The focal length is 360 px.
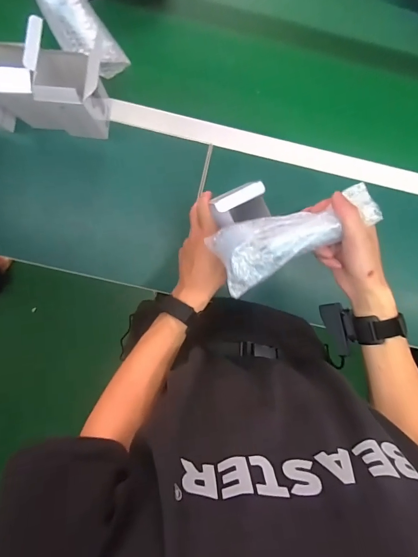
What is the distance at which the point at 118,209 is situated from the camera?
74.0 cm

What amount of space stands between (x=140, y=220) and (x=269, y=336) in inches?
14.76

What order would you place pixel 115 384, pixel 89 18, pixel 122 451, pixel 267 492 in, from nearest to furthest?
pixel 267 492 < pixel 122 451 < pixel 115 384 < pixel 89 18

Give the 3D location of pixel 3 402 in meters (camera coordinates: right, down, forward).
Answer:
(-1.035, 0.617, 1.829)

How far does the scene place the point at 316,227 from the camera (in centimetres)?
40.8

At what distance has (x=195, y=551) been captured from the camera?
21.3 centimetres

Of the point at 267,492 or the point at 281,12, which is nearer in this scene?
the point at 267,492

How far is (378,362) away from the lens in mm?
439

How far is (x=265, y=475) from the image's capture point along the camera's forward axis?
0.909 ft

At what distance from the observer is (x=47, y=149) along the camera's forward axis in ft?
2.250

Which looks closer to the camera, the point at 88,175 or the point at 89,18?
the point at 89,18

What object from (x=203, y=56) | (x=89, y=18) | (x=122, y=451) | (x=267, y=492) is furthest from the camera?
(x=203, y=56)

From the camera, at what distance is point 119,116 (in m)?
0.638

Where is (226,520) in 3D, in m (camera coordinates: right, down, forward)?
(0.011, 0.150, 0.237)

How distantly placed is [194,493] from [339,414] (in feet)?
0.503

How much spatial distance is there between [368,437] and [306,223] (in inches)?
8.60

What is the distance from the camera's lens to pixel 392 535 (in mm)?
232

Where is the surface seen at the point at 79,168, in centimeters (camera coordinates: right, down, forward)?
(-26.5, -22.6, 70.4)

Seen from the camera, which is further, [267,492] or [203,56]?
[203,56]

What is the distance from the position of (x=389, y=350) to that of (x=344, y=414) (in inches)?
5.21

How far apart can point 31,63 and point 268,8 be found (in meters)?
0.524

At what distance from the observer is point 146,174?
69.0cm

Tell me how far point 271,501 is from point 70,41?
70.1cm
